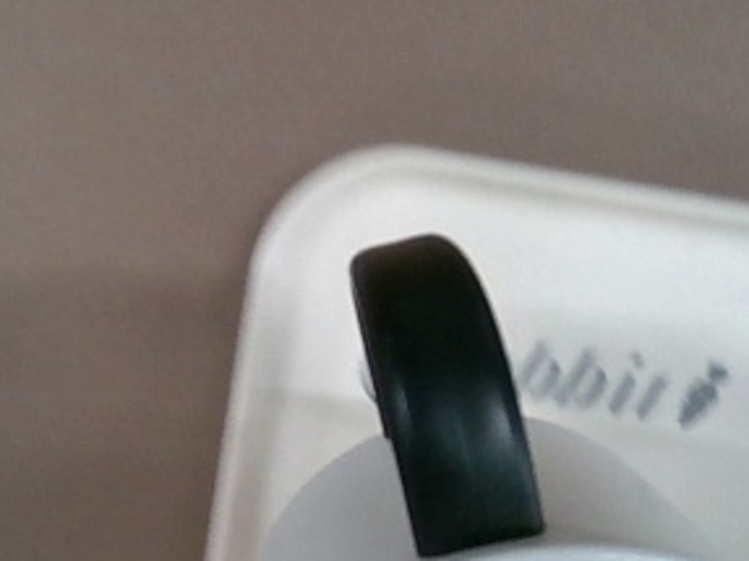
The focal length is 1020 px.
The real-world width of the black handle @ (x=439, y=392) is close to 1.6 cm.
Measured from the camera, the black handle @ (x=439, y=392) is 11.7 cm away.
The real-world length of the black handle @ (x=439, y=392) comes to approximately 3.9 cm.
